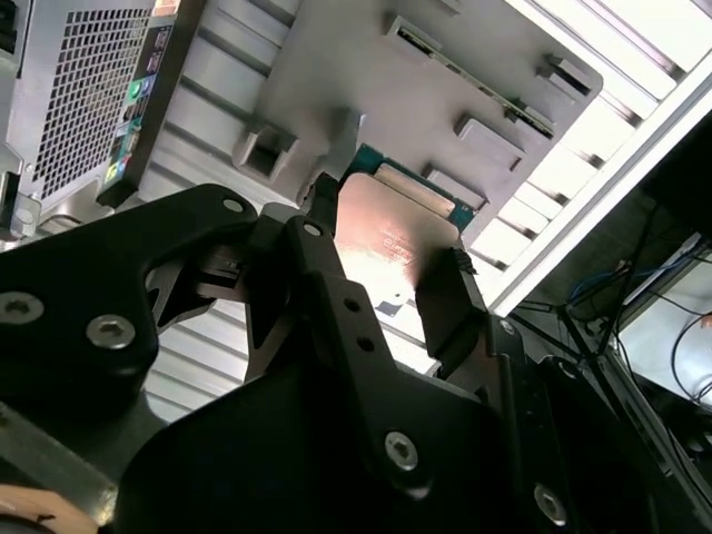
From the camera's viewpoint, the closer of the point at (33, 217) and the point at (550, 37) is the point at (33, 217).
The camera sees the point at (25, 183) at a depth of 22.4 cm.
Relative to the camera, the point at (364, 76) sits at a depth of 32.9 cm.
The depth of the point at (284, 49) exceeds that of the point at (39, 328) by 26.3 cm.
